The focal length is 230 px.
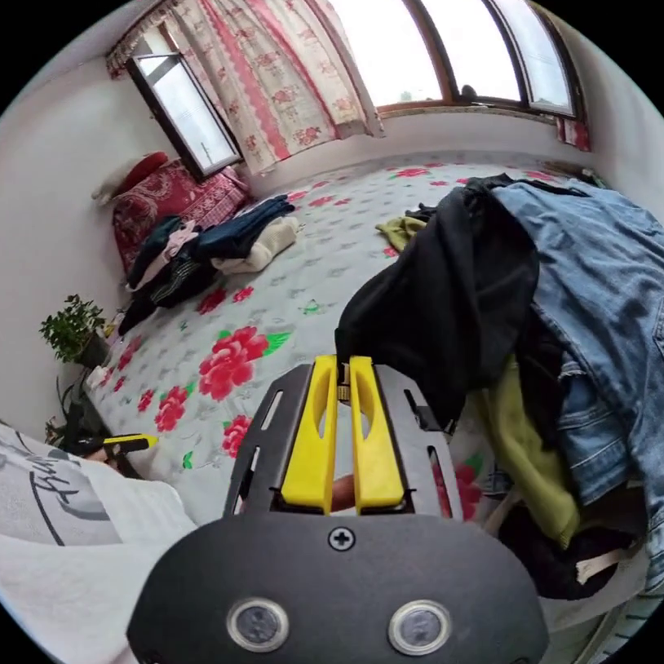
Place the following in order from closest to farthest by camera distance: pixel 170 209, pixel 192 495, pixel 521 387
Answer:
pixel 521 387
pixel 192 495
pixel 170 209

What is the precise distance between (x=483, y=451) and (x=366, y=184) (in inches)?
51.12

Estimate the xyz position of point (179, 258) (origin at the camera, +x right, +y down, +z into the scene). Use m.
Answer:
(-0.573, -0.295, 0.743)

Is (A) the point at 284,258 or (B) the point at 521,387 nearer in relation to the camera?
(B) the point at 521,387

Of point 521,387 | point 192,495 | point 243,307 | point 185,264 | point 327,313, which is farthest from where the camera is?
point 185,264

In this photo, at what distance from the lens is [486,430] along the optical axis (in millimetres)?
235

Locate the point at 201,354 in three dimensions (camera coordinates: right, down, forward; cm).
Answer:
(-36.2, 5.4, 57.0)

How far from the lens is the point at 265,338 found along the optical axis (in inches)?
20.06

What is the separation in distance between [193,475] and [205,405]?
0.154 metres

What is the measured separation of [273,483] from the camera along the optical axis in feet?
0.185

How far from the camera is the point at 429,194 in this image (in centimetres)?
82.0

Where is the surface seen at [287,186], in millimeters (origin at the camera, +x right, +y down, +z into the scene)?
(-352, -1177, 1643)

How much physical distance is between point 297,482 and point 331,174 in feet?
6.236

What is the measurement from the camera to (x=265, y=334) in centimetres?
51.8

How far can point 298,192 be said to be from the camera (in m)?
1.434

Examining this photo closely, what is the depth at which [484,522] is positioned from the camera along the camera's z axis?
0.564ft

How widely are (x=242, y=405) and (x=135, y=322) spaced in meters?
1.143

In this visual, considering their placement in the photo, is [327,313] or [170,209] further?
[170,209]

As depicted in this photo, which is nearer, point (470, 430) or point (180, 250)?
point (470, 430)

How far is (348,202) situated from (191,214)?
3.704ft

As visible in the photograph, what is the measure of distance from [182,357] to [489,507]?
0.783 meters

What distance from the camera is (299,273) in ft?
2.165

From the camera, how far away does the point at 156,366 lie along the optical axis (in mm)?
639
